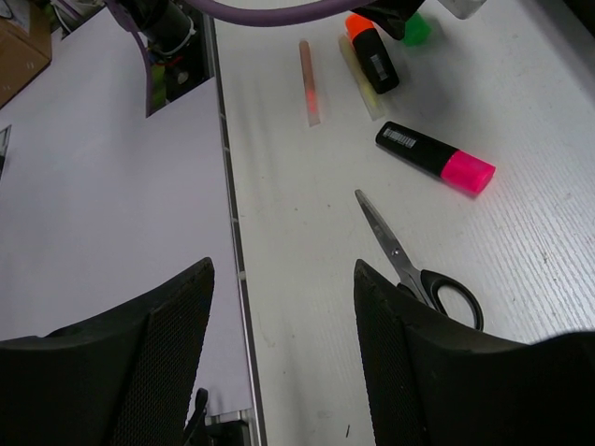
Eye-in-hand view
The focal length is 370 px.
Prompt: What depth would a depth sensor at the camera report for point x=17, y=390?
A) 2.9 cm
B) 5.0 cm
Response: B

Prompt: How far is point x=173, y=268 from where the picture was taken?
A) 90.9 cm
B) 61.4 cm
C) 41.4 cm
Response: C

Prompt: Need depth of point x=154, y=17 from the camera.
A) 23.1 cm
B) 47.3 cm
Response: B

